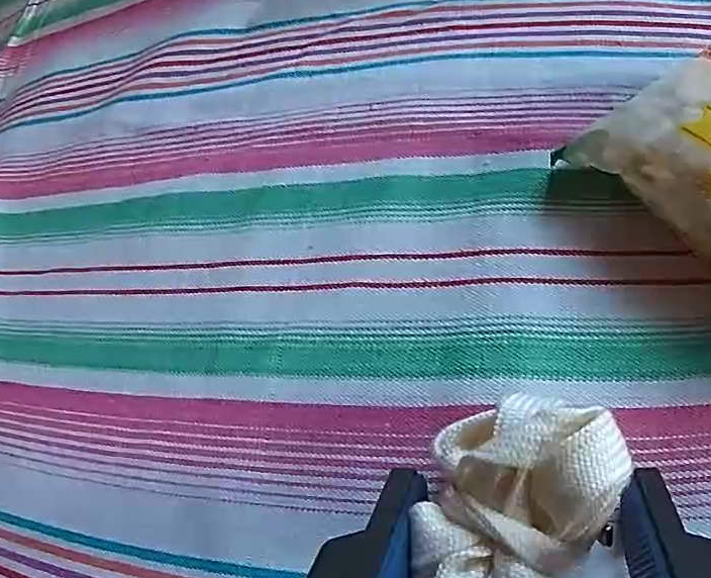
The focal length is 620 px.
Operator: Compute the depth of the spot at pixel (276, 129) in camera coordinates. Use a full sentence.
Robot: The z-distance from the camera to the spot at pixel (276, 129) is 18.9 cm.
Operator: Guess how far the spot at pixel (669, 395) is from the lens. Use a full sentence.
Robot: From the viewpoint of this photo, the spot at pixel (669, 395) is 11.7 cm away.
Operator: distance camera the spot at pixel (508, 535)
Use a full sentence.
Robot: From where the picture was taken, the spot at pixel (508, 535) is about 9.8 cm away.
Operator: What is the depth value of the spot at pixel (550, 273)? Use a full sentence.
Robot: The camera depth at the spot at pixel (550, 273) is 14.0 cm.
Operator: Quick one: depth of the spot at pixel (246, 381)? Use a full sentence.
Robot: Looking through the camera, the spot at pixel (246, 381) is about 15.0 cm away.
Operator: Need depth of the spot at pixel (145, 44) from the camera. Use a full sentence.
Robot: In this image, the depth of the spot at pixel (145, 44) is roughly 24.1 cm.
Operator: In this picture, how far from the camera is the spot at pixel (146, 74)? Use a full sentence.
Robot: From the viewpoint of this photo, the spot at pixel (146, 74) is 22.5 cm away.
